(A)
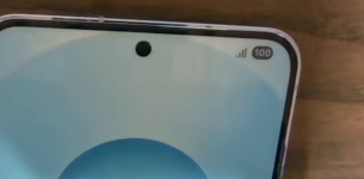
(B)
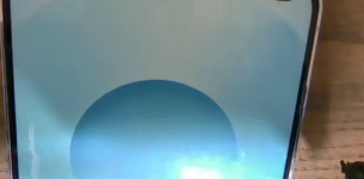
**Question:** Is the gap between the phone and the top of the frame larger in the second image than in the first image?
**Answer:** No.

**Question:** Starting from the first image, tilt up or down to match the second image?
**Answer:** Down.

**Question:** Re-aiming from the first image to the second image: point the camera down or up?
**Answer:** Down.

